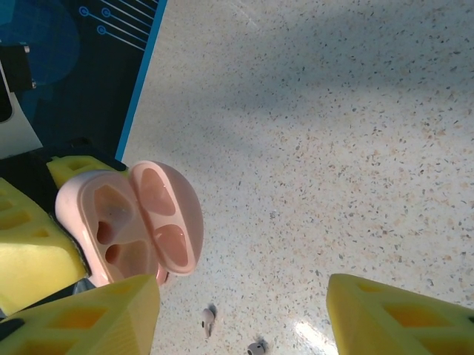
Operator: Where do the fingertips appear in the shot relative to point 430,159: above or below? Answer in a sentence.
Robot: In the shot, the fingertips are below point 430,159.
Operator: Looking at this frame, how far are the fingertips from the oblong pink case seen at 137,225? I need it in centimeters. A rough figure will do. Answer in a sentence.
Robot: The gap is 4 cm.
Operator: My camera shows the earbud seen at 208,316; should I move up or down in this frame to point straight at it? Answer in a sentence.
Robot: Go down to aim at the earbud seen at 208,316.
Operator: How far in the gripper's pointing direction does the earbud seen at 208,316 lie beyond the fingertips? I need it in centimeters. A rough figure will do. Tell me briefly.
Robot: Around 16 cm to go.
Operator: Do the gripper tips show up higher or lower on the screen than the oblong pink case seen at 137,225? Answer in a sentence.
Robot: In the 2D image, the gripper tips appear lower than the oblong pink case seen at 137,225.
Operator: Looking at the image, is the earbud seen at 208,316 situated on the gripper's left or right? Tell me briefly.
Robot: Left.
